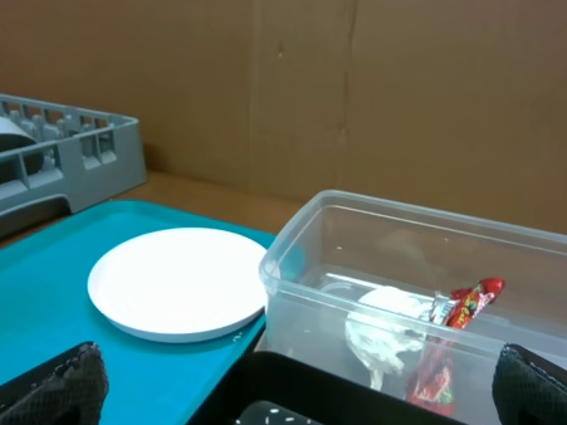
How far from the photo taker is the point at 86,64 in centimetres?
73.4

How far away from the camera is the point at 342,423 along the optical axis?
27.9 centimetres

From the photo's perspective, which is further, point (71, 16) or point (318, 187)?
point (71, 16)

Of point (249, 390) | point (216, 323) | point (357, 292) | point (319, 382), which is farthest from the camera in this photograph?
point (357, 292)

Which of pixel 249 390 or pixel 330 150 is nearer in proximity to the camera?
pixel 249 390

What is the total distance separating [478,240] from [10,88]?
90.2 cm

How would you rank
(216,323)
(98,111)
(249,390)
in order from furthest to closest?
(98,111) > (216,323) > (249,390)

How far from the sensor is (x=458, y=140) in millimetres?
541

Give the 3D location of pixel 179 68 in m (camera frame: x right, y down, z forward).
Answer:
(-0.166, -0.231, 0.661)

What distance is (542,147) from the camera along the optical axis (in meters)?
0.51

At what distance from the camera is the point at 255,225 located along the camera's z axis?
0.58 meters

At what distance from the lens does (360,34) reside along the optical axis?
53.9 cm

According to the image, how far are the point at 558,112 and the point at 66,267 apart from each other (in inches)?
23.69

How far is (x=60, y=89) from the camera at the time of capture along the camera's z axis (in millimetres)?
780

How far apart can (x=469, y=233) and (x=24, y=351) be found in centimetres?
40.7

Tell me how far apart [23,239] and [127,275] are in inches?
5.78

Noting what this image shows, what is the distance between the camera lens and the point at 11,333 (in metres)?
0.36

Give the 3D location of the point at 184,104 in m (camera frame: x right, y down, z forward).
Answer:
(-0.164, -0.178, 0.684)

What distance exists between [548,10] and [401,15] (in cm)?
16.5

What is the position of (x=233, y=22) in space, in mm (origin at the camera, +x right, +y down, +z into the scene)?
(-72, -277, 597)

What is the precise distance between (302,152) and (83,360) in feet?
1.86

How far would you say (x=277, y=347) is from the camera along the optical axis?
323 mm
